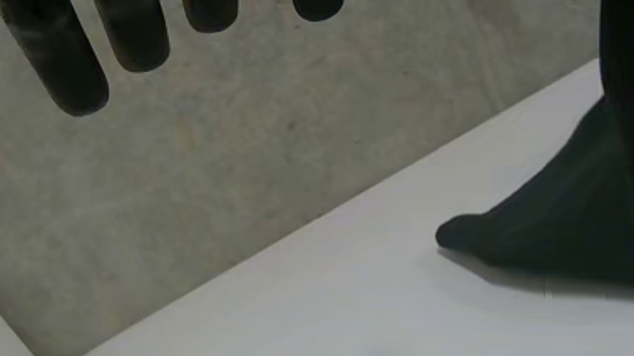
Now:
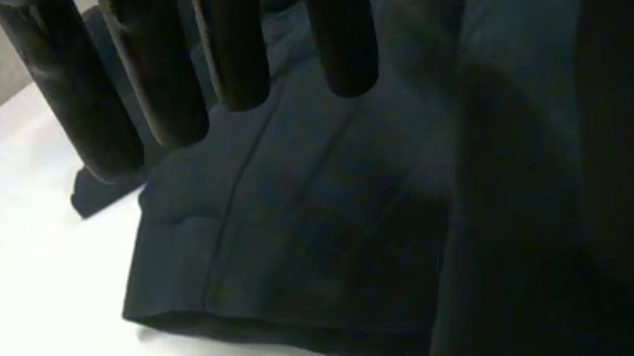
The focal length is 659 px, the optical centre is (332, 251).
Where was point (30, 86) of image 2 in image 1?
[357, 199]
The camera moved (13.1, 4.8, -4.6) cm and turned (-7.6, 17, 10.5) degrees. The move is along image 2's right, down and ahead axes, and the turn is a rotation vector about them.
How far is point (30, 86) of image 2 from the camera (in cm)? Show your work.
In image 1: (357, 199)
Lens distortion: small
Corrected for the turn = (357, 199) rotated by (7.6, -17, -10.5) degrees = (138, 121)
Disparity in x = 138 − 30 = 108 px
Pixels from centre = 138 − 332 = -194 px
Depth = (focal length × move right − pixels from centre × move ahead) ÷ disparity = (659 × 13.1 − (-194) × (-4.6)) ÷ 108 = (8632.9 − 892.4) ÷ 108 = 7740.5 ÷ 108 = 71.7 cm
